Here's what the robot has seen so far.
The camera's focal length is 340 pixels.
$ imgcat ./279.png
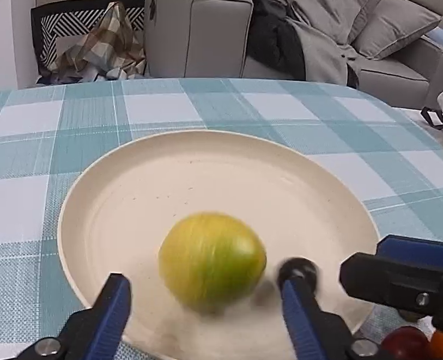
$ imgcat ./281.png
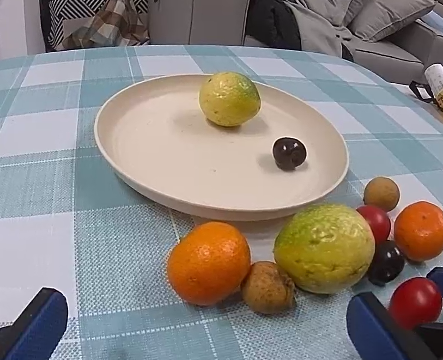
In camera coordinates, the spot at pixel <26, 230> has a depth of 180mm.
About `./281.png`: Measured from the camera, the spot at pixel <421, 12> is 1326mm away.
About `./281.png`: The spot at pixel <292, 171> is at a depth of 258mm.
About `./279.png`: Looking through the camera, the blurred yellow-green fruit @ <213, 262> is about 136mm away.
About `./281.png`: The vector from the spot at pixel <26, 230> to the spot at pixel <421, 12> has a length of 1845mm.
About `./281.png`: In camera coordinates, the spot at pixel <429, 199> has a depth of 264mm.
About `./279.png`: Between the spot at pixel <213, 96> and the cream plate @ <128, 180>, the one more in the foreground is the cream plate @ <128, 180>.
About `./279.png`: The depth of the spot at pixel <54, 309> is 154mm.
